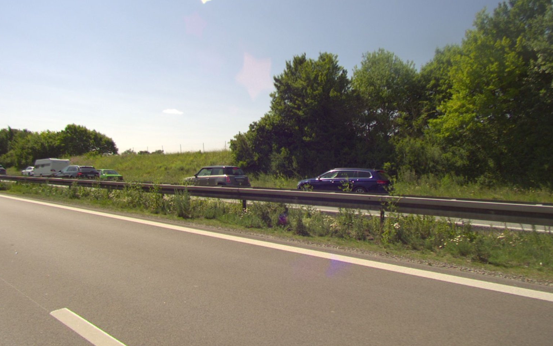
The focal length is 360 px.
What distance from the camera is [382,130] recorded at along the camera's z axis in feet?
113

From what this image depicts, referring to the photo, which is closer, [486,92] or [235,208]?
[235,208]

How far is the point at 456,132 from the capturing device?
1148 inches

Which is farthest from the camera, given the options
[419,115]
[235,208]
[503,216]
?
[419,115]

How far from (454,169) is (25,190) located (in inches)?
1101

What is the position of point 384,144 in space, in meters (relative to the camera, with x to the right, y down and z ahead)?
(9.15, -2.37, 31.50)

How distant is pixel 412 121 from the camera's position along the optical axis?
32.7 m

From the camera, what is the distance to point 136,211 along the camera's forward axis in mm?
11391

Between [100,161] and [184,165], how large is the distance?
27512 mm

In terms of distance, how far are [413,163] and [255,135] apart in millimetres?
16508

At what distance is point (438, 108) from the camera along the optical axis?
109 feet

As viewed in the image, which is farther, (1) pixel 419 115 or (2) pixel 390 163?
(1) pixel 419 115

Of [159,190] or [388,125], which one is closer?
[159,190]

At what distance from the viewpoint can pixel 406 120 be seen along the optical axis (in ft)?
107

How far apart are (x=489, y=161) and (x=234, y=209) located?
74.3 feet

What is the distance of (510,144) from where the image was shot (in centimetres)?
2592

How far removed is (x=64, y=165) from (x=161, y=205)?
136 ft

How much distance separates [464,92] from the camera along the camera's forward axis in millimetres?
30168

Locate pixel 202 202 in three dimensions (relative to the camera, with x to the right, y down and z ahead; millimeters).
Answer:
(-2289, 889, 11055)

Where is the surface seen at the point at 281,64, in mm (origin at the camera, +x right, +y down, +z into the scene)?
(41, -861, 2949)

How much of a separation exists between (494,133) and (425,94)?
362 inches

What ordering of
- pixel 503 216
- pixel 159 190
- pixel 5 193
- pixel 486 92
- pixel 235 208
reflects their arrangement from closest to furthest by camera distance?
pixel 503 216 < pixel 235 208 < pixel 159 190 < pixel 5 193 < pixel 486 92

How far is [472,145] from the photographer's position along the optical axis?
29.4 metres
